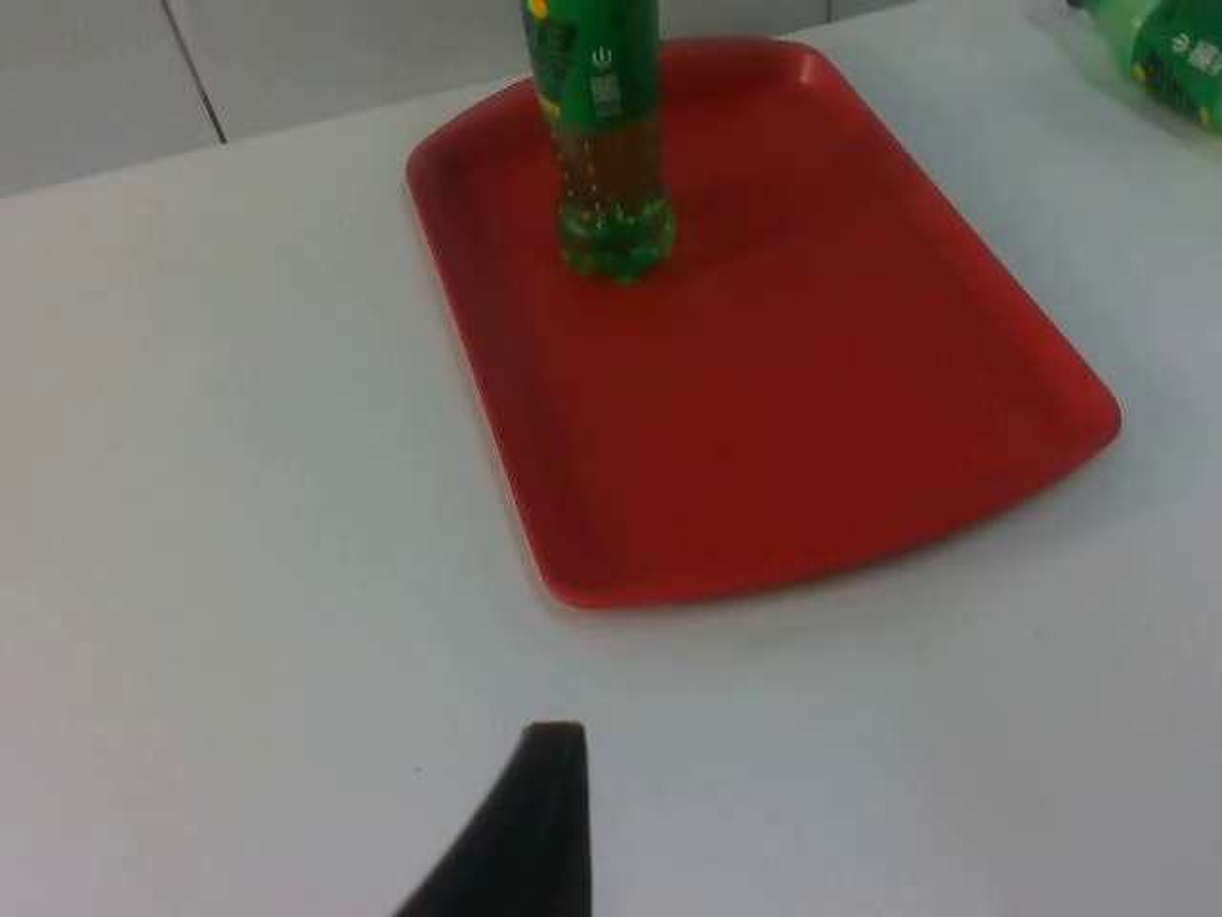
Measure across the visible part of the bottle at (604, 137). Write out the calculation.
Physical size ≈ 4.9 cm
Opposite edges: (552, 142), (659, 133)
Size in the image = √((659 - 552)² + (142 - 133)²) = 107 px
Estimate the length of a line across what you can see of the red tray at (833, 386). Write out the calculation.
Physical size ≈ 25.6 cm
Opposite edges: (482, 394), (970, 229)
Size in the image = √((970 - 482)² + (394 - 229)²) = 515 px
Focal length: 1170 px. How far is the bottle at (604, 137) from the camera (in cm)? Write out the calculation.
Distance from the camera = focal length · physical size / size in the image = 1170 · 4.9 / 107 = 53.6 cm
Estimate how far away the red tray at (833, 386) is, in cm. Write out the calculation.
Distance from the camera = focal length · physical size / size in the image = 1170 · 25.6 / 515 = 58.2 cm
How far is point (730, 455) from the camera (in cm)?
51.8
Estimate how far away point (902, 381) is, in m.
0.537
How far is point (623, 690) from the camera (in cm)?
45.2
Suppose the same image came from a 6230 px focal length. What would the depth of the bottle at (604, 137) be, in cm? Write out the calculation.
Distance from the camera = focal length · physical size / size in the image = 6230 · 4.9 / 107 = 285.3 cm
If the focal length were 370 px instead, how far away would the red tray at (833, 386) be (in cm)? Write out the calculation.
Distance from the camera = focal length · physical size / size in the image = 370 · 25.6 / 515 = 18.4 cm
